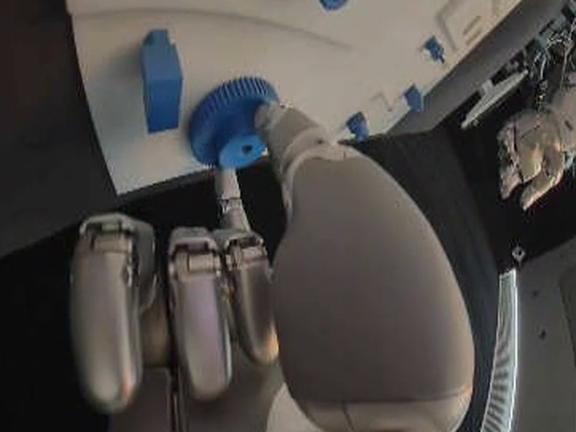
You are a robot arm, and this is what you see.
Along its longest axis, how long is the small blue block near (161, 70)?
about 31 millimeters
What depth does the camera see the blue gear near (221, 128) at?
about 114 millimeters
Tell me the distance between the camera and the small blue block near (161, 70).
about 56 millimeters
